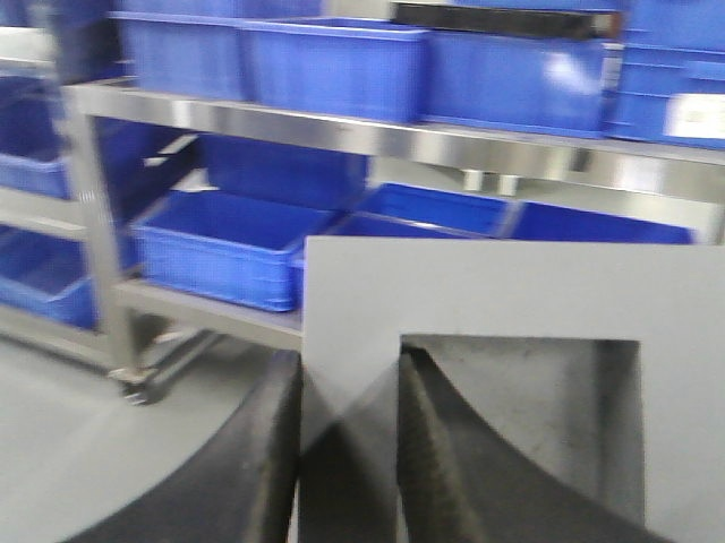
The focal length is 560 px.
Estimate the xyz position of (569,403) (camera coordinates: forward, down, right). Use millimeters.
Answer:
(126, 35, 49)

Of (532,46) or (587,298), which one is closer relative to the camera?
(587,298)

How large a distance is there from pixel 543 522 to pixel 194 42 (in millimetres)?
1277

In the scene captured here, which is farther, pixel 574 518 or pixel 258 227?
pixel 258 227

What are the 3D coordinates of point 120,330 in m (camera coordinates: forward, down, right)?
(1.533, 0.229, -0.623)

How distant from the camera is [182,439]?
1.50 meters

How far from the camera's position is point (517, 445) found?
0.487 ft

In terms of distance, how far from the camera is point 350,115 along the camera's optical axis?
1087mm

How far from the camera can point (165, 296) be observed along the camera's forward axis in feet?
4.71

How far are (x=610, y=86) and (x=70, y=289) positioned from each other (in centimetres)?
145.1

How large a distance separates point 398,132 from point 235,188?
819mm

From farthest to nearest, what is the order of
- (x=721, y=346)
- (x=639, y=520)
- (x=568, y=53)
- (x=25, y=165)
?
(x=25, y=165) → (x=568, y=53) → (x=639, y=520) → (x=721, y=346)

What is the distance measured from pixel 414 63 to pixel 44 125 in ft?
4.40

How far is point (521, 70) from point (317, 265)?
103.6 centimetres

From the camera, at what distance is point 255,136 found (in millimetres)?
1102

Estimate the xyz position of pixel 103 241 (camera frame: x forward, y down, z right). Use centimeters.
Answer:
(142.5, -1.4, -62.2)

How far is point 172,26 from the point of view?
1.20m

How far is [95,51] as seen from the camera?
1.32m

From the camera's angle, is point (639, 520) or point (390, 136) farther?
point (390, 136)

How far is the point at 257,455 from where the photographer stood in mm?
78

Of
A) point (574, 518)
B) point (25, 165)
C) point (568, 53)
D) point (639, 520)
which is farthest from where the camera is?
point (25, 165)

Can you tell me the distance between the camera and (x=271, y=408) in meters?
0.09

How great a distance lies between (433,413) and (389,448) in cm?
4.5
